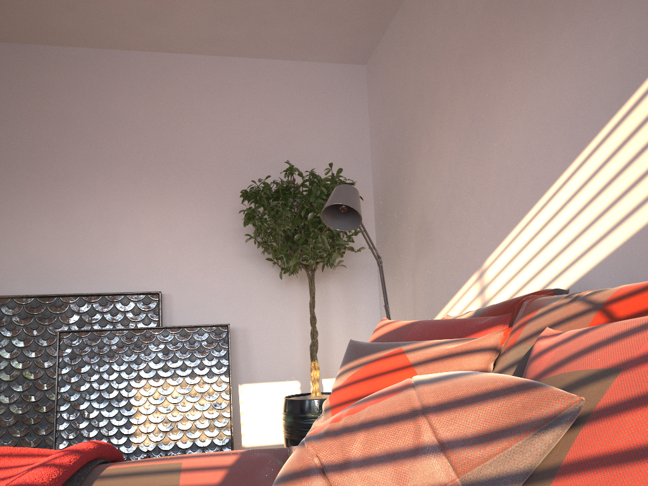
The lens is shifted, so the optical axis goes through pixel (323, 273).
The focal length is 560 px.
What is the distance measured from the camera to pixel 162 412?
3.39 m

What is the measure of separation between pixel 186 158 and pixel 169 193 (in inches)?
10.9

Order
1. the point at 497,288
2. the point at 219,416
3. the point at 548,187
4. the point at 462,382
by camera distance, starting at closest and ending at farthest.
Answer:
the point at 462,382 → the point at 548,187 → the point at 497,288 → the point at 219,416

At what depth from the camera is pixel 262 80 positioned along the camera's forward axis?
402 cm

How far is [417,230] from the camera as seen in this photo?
3.28 metres

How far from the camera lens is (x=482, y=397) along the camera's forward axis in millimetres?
910

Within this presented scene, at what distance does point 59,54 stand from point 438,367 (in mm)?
3469

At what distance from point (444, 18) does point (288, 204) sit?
4.50ft

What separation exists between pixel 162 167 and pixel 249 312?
1143 mm

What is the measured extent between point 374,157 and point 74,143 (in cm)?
204

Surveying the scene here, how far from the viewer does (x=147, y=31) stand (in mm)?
3616

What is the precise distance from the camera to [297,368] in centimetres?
382

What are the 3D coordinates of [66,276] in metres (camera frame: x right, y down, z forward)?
(-1.65, 0.02, 3.58)

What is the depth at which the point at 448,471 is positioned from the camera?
0.89m

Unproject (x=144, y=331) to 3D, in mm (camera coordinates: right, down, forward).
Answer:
(-1116, 357, 3486)

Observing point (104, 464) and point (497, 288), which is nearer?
point (104, 464)

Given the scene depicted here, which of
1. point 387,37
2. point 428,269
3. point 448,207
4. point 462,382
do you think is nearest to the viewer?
point 462,382

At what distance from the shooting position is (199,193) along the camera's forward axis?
151 inches

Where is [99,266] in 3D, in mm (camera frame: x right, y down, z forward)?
(-1454, -50, 3631)

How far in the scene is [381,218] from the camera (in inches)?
154

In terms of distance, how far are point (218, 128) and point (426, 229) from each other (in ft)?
5.56

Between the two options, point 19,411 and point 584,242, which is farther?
point 19,411

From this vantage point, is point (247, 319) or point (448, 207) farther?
point (247, 319)
